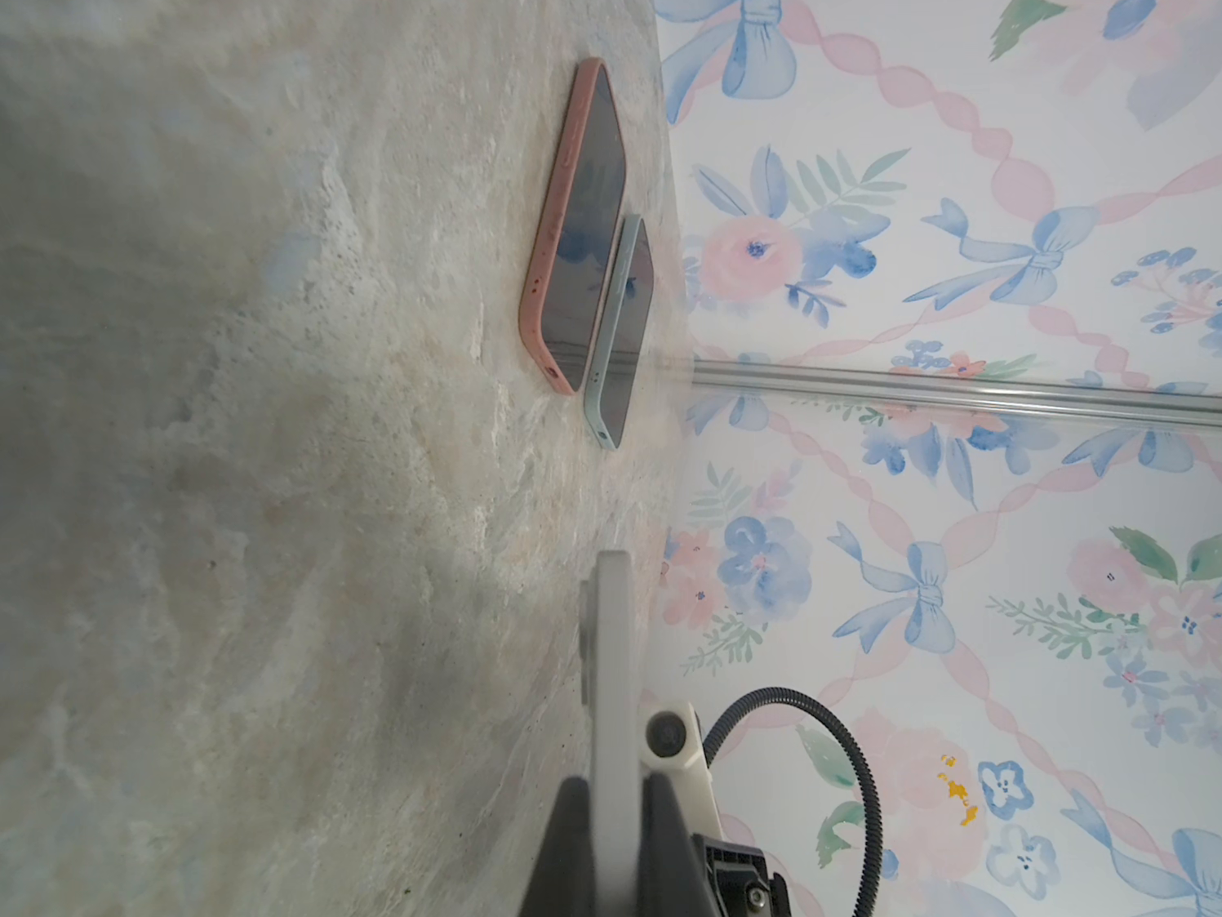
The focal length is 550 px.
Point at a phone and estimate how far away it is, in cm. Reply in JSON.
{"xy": [561, 300], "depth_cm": 26.7}
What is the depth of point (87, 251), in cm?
9.2
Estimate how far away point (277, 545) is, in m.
0.14
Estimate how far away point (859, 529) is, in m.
0.80
